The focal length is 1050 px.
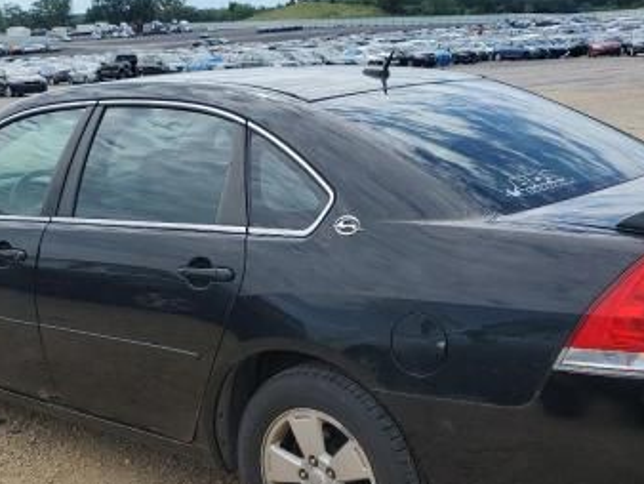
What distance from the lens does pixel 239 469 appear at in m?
3.30

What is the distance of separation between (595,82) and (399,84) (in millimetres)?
29923

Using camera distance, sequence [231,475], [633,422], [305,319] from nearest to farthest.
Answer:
[633,422] → [305,319] → [231,475]

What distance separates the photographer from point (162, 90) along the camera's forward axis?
381 cm

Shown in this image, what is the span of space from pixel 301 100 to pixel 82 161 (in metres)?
0.90

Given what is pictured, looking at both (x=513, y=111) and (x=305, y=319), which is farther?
(x=513, y=111)

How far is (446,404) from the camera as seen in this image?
9.03 ft

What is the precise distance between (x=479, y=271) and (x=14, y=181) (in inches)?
84.4

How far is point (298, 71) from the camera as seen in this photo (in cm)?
411

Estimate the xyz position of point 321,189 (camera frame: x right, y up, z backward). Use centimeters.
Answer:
(0, 16, -317)

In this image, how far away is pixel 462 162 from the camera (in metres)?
3.24

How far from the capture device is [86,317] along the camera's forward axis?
365 centimetres

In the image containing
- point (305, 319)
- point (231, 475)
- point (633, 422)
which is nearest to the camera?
point (633, 422)

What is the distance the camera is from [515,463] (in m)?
2.71

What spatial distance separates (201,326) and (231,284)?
18 cm

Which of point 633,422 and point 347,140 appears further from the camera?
point 347,140

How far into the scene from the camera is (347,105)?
3524 mm

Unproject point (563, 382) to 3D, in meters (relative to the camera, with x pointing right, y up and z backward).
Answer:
(0.60, -0.35, -2.60)

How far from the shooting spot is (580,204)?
3059 mm

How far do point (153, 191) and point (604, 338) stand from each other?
5.58ft

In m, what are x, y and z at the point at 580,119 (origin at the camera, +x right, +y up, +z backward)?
(0.99, 0.47, -4.10)

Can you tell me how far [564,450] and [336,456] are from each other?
2.28 feet

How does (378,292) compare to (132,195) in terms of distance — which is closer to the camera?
(378,292)
